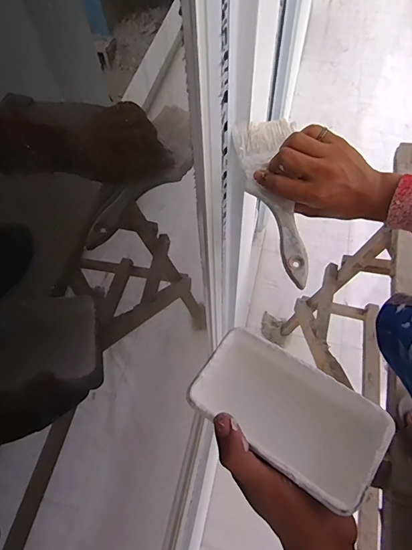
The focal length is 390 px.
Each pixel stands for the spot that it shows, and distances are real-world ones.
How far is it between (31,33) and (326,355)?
6.123 feet

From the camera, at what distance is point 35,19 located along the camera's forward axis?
1.751 metres

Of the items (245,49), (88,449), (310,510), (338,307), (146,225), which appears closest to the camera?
(310,510)

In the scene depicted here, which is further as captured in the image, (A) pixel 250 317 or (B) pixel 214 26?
(A) pixel 250 317

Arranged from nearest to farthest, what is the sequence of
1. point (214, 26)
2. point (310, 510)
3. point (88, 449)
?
point (310, 510)
point (214, 26)
point (88, 449)

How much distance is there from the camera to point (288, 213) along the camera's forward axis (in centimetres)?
44.1

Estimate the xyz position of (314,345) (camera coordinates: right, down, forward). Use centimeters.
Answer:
(32.4, 21.1, 117.5)

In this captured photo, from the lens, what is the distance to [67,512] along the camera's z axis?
175.9cm

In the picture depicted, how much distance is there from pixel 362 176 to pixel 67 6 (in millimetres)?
1940

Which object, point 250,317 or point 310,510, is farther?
point 250,317

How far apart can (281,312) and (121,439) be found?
3.691ft

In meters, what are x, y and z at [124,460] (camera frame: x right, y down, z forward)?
(-0.440, 0.994, 2.108)

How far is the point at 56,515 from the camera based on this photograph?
1714 millimetres

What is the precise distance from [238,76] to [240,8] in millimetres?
62

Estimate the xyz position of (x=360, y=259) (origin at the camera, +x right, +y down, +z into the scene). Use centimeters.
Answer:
(45.7, -4.4, 115.7)

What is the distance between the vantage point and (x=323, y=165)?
40.5cm

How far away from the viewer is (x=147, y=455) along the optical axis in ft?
7.036

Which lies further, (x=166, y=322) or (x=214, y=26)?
(x=166, y=322)

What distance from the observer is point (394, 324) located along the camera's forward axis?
416 mm

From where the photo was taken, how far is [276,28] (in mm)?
1378

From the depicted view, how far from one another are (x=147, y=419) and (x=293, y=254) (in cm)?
208.4

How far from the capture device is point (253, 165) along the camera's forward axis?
46.5 centimetres

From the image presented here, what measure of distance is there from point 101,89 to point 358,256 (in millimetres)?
1626
